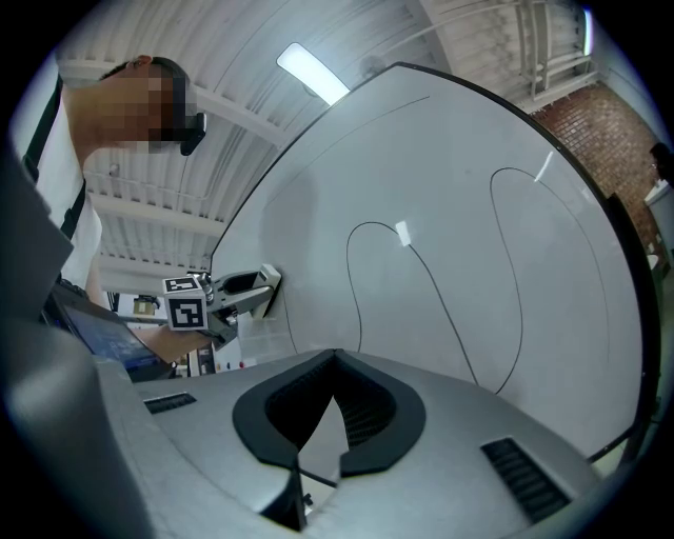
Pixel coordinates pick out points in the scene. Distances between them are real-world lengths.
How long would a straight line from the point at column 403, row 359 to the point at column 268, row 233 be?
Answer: It's about 440 millimeters.
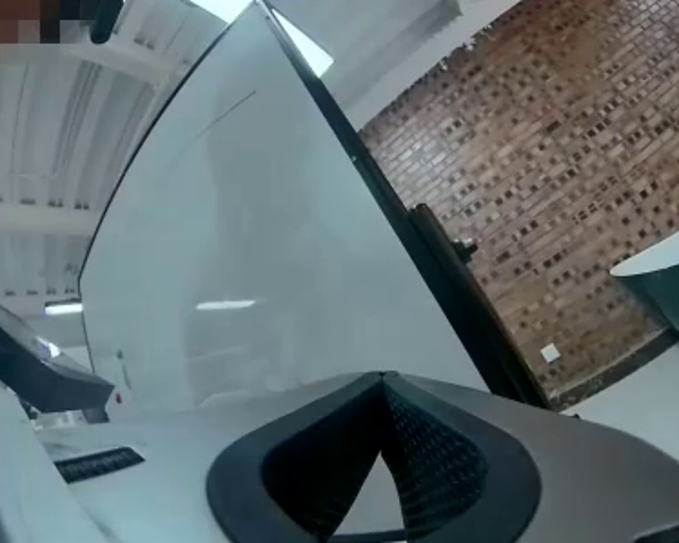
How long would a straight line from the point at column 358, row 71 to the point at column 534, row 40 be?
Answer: It's about 1471 millimeters.
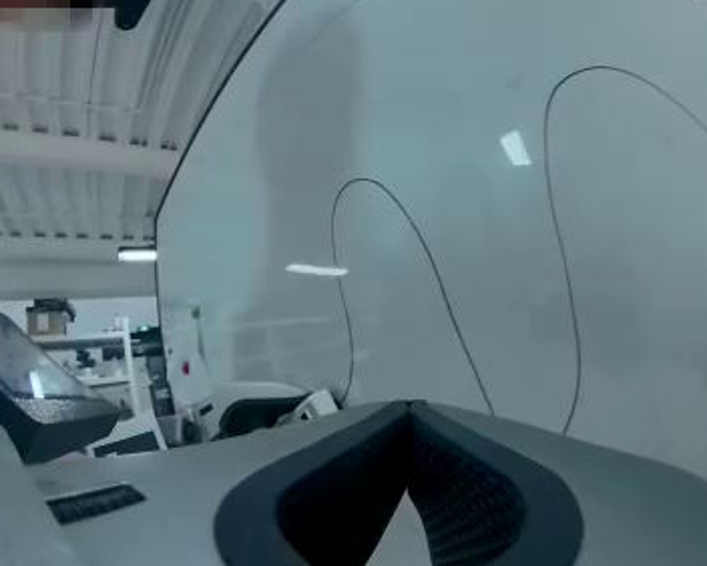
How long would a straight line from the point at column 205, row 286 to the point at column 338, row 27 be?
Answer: It's about 508 millimeters.
